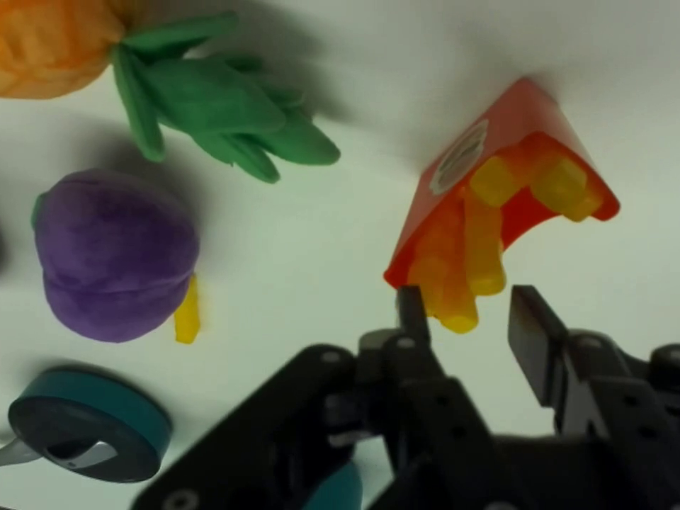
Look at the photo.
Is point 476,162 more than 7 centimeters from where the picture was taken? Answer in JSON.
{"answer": true}
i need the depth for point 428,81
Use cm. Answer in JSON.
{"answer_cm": 19.6}
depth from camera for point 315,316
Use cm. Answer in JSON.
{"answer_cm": 29.7}
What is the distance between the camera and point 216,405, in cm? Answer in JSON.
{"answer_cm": 37.9}
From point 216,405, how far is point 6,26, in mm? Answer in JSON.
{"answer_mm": 290}
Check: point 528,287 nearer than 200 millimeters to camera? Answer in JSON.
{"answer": true}
